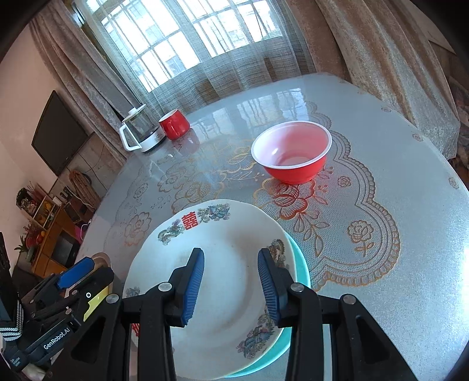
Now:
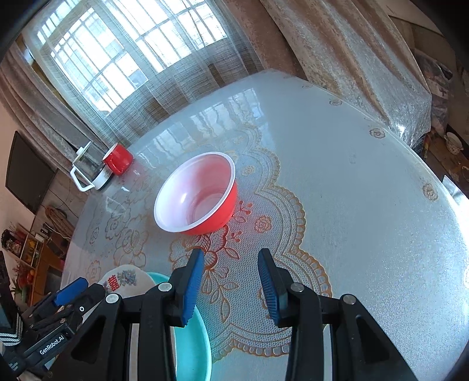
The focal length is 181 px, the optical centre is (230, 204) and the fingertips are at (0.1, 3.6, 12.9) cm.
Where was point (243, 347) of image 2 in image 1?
[336, 278]
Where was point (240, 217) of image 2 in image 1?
[324, 175]
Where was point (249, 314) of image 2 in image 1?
[341, 248]
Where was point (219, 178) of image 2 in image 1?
[308, 143]
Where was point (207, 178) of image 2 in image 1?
[294, 141]
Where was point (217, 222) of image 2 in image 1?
[309, 173]
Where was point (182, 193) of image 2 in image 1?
[274, 147]
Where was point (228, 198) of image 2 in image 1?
[323, 155]
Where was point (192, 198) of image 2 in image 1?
[279, 155]
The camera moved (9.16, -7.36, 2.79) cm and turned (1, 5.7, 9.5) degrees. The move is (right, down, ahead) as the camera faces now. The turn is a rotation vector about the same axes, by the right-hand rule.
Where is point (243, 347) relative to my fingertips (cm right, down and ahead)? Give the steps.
Match in image 1: (336, 278)
Lens distortion: too large to triangulate
Depth ≈ 13.0 cm
Right of the camera ≈ 1.2 cm
Down from the camera ≈ 13.3 cm
Offset = (right, down, depth) - fingertips = (1.2, 13.3, 13.0) - (0.1, 3.6, 12.9) = (1.1, 9.7, 0.1) cm
If I closed now, would that point be between the fingertips? no
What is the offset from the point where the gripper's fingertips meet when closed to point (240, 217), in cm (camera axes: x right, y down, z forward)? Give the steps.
Match in image 1: (324, 175)
Lens distortion: too large to triangulate
Depth ≈ 21.9 cm
Right of the camera = (x - centre x) * depth / focal length = (240 - 230) * 21.9 / 181 = 1.2 cm
Down from the camera = (y - centre y) * depth / focal length = (217 - 204) * 21.9 / 181 = 1.6 cm
Offset = (right, down, depth) - fingertips = (1.2, 1.6, 21.9) - (0.1, 3.6, 12.9) = (1.1, -2.0, 9.0) cm
If I closed now, would that point be between the fingertips? no
